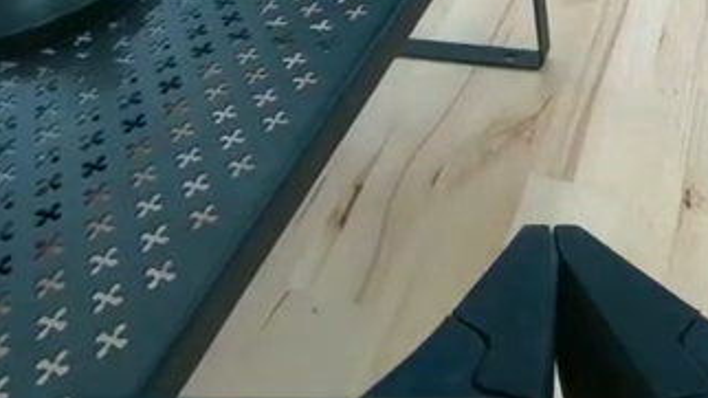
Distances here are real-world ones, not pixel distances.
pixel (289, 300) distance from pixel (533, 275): 25.6 centimeters
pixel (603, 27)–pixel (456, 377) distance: 38.3 centimeters
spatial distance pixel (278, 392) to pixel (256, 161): 14.8 centimeters
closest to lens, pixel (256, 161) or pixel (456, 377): pixel (456, 377)
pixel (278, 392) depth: 30.4 centimeters
